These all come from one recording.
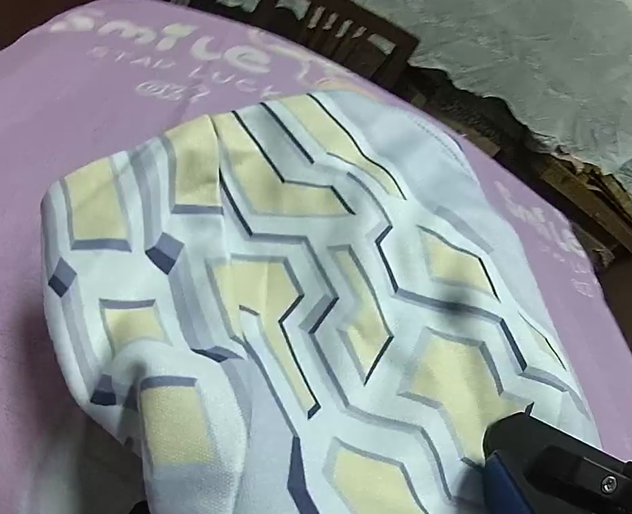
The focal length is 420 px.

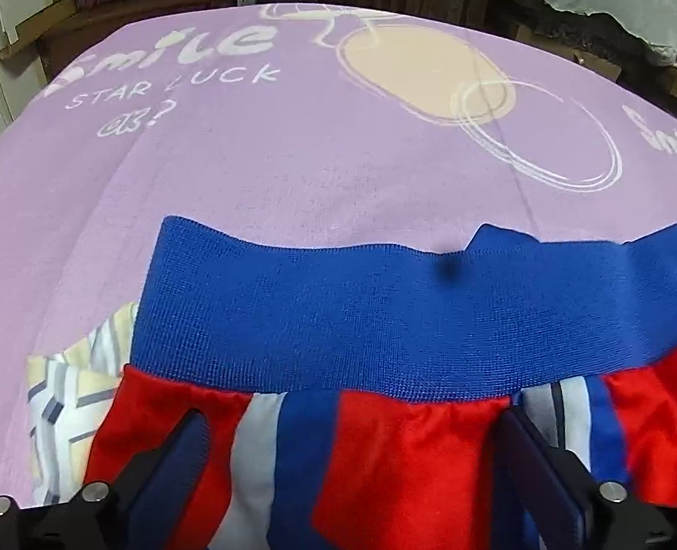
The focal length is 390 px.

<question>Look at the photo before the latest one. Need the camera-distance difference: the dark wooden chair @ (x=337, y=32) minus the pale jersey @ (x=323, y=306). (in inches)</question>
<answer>28.3 inches</answer>
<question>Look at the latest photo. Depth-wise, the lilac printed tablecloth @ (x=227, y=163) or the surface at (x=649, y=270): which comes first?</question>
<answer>The surface at (x=649, y=270)</answer>
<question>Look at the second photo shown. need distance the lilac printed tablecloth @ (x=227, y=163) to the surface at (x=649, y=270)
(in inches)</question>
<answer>8.5 inches</answer>
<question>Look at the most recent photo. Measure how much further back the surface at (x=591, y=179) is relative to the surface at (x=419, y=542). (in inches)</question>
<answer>6.3 inches</answer>
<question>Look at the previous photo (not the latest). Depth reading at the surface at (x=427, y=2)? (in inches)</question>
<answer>35.7 inches</answer>
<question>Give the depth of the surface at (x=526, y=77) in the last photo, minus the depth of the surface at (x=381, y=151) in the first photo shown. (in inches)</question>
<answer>6.6 inches</answer>
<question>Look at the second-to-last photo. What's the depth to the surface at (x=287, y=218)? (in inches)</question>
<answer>5.3 inches</answer>
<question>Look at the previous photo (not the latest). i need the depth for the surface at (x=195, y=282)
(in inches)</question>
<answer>4.5 inches</answer>
